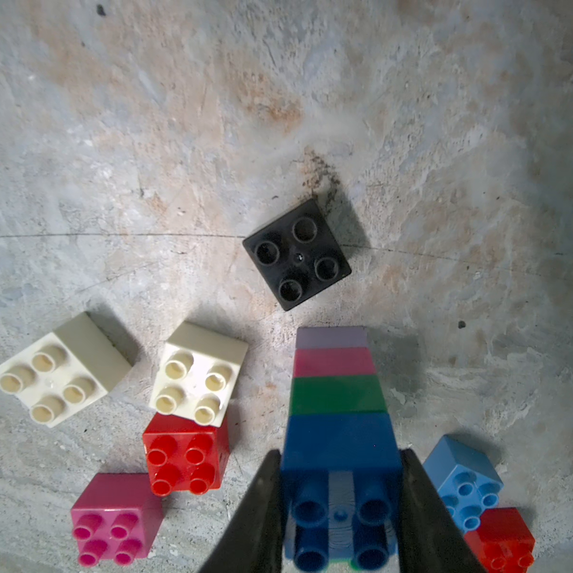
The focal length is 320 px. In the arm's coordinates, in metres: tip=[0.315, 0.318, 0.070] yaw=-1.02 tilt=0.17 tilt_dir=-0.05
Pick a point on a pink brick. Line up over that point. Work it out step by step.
Pink brick: at (118, 514)
Going straight down, the gripper lands at: (337, 466)
Gap right in the picture ≈ -0.099 m
Gap up in the picture ≈ -0.068 m
Picture right, in the arm's axes = (cos(yaw), sin(yaw)) = (cos(-1.02), sin(-1.02)) = (0.523, -0.852)
Picture up, in the arm's axes = (-sin(yaw), cos(yaw)) = (0.852, 0.523)
Move = gap right × picture right + gap up × picture up = -0.099 × (0.523, -0.852) + (-0.068) × (0.852, 0.523) = (-0.110, 0.049) m
Goal = tip + move = (0.315, 0.318) + (-0.110, 0.049) = (0.205, 0.367) m
Distance to move = √((-0.110)² + 0.049²) = 0.120 m
Lined up before the move (within 0.02 m)? 0.120 ≥ 0.02, so no
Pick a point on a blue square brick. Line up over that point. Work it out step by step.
Blue square brick: at (465, 478)
Going straight down, the gripper lands at: (337, 466)
Gap right in the picture ≈ 0.069 m
Gap up in the picture ≈ -0.059 m
Picture right, in the arm's axes = (cos(yaw), sin(yaw)) = (cos(-1.02), sin(-1.02)) = (0.523, -0.852)
Picture up, in the arm's axes = (-sin(yaw), cos(yaw)) = (0.852, 0.523)
Move = gap right × picture right + gap up × picture up = 0.069 × (0.523, -0.852) + (-0.059) × (0.852, 0.523) = (-0.014, -0.090) m
Goal = tip + move = (0.315, 0.318) + (-0.014, -0.090) = (0.301, 0.228) m
Distance to move = √((-0.014)² + (-0.090)²) = 0.091 m
Lined up before the move (within 0.02 m)? 0.091 ≥ 0.02, so no
